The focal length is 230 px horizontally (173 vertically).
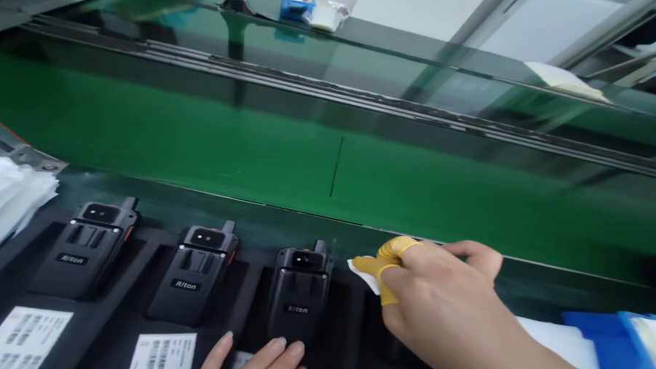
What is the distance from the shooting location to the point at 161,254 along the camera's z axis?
0.216 metres

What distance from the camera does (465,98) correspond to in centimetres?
210.9

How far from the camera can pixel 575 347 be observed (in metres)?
0.330

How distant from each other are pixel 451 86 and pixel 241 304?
8.500 feet

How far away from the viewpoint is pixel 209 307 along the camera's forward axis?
0.663 ft

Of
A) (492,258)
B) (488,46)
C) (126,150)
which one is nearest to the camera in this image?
(492,258)

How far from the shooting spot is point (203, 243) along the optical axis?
214 millimetres

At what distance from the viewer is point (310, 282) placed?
0.229 metres

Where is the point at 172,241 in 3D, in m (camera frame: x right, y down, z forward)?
(-0.173, 0.084, 0.228)

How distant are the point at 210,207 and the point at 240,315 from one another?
172 millimetres

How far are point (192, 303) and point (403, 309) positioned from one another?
18.5 cm

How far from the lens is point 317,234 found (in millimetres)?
322

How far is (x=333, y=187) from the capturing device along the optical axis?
0.407 meters

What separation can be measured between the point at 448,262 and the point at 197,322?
231mm

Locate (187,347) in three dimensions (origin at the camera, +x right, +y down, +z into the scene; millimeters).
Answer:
(-133, 207, 188)

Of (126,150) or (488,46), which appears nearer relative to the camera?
(126,150)

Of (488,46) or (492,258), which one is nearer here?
(492,258)

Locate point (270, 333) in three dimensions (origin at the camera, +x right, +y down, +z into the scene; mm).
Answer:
(-54, 187, 204)

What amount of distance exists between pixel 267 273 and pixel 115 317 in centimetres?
15.1

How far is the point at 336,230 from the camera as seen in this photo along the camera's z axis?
1.116 feet

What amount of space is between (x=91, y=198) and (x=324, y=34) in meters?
0.967

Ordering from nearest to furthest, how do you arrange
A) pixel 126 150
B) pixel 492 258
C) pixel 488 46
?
pixel 492 258, pixel 126 150, pixel 488 46
